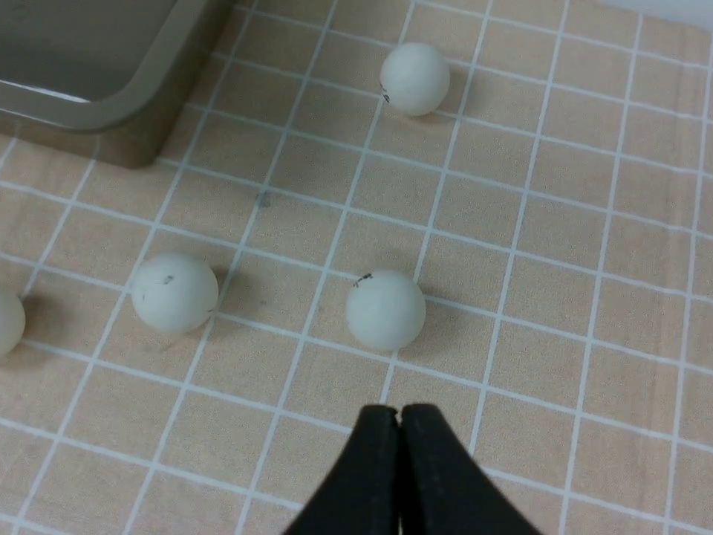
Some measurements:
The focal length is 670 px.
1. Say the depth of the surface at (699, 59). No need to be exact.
About 0.43 m
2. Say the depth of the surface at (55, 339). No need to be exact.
About 0.34 m
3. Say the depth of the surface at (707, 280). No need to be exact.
About 0.36 m
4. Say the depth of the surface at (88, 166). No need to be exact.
About 0.38 m
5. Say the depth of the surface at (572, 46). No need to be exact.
About 0.43 m
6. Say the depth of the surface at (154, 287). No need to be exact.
About 0.31 m
